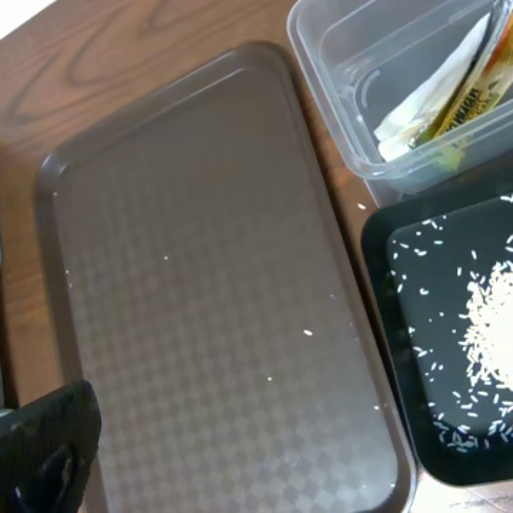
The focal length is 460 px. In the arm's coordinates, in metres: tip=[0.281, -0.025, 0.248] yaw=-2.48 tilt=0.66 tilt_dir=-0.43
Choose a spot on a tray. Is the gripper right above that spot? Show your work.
Tray: at (215, 332)
Where the gripper would land: (441, 352)
Gap right in the image ~ -0.187 m
Gap up in the image ~ 0.011 m
Image right, in the arm's axes = (cos(yaw), sin(yaw)) = (cos(-2.48), sin(-2.48)) = (-0.789, -0.614)
Image up, in the arm's axes = (-sin(yaw), cos(yaw)) = (0.614, -0.789)
Move = gap right * image right + gap up * image up = -0.187 * (-0.789, -0.614) + 0.011 * (0.614, -0.789) = (0.154, 0.106) m
Target = tip + move = (0.281, -0.025) + (0.154, 0.106) = (0.435, 0.081) m
Distance to move = sqrt(0.154**2 + 0.106**2) = 0.187 m
Lined up (within 0.02 m)? 0.187 >= 0.02, so no
